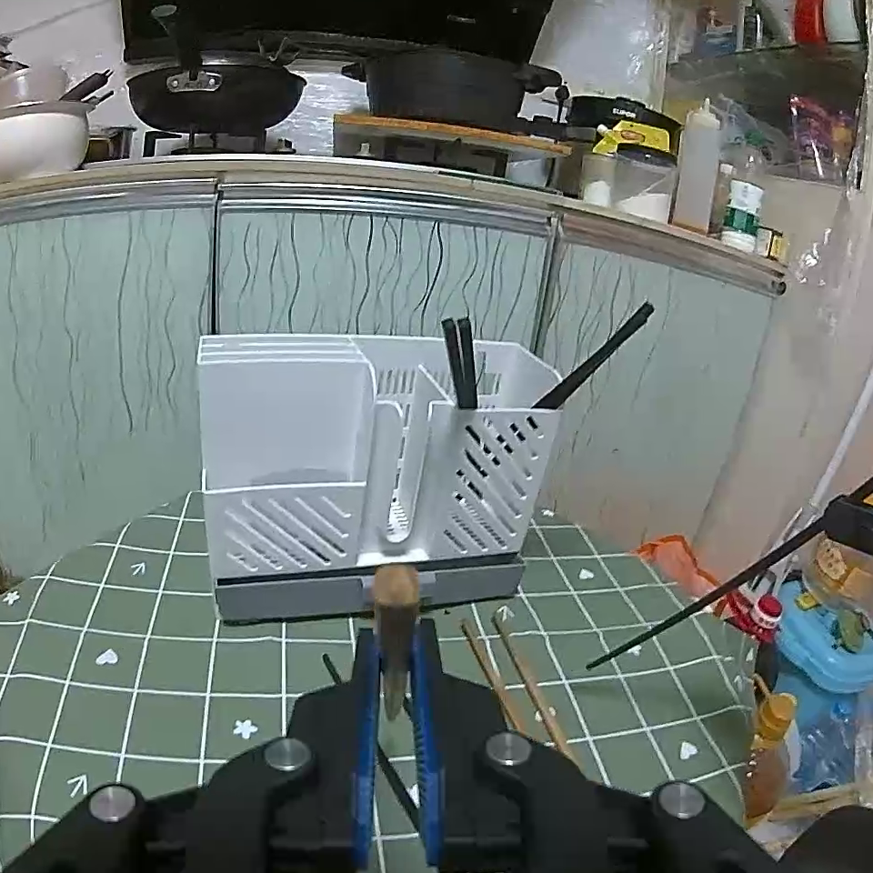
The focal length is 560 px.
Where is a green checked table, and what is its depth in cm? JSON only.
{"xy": [135, 690], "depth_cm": 32.0}
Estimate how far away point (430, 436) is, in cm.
35.3
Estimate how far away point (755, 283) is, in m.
0.725
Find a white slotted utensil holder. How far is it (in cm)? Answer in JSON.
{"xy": [372, 472], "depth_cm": 36.2}
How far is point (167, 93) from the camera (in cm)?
65.5
